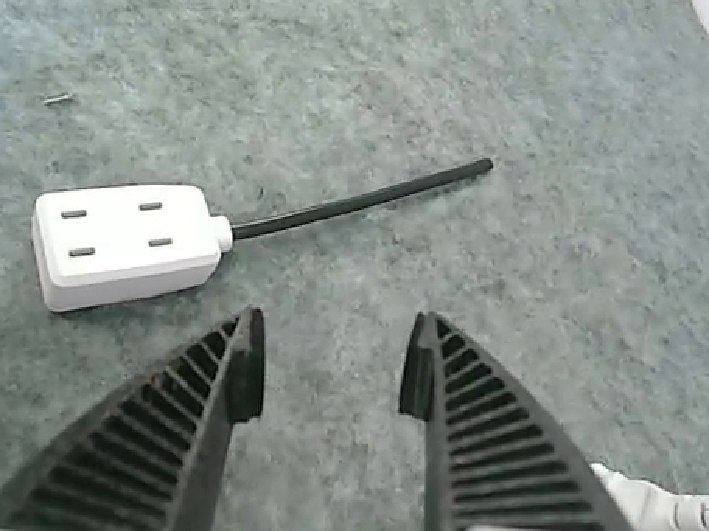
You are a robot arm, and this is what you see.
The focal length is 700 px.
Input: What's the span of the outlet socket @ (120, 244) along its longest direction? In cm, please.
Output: around 6 cm
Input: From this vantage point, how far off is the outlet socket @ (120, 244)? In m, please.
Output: around 0.20 m
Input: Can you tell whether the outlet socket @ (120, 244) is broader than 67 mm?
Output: no
